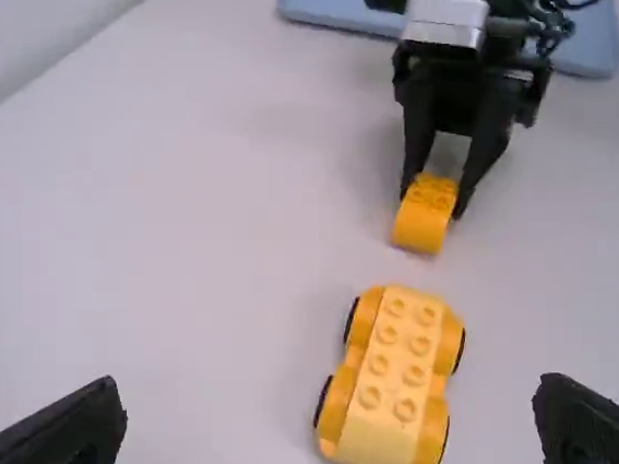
How far is point (133, 155) from me, looking through this camera (cm)? No need to be exact. Digits only.
=> 35
Depth estimate for point (361, 320), please. Answer in cm. No need to be exact. Digits only.
=> 22
Now find how far point (612, 134) is from point (288, 195). Answer in cm. No need to be exact. Digits only.
=> 29
Which of point (464, 360) or point (612, 134) is the shorter distance from the camera?
=> point (464, 360)
Need depth of point (123, 261) from the camera. Answer in cm. No need to be exact. Digits only.
=> 28
How far into the scene is point (478, 202), counting from the camera (cm)? No need to be exact. Digits only.
=> 31
Depth estimate for point (288, 195), please. Answer in cm. No need to be exact. Digits only.
=> 32
What's the 3D distance point (478, 202) to point (133, 155) (cm)? No need to be exact. Digits only.
=> 27
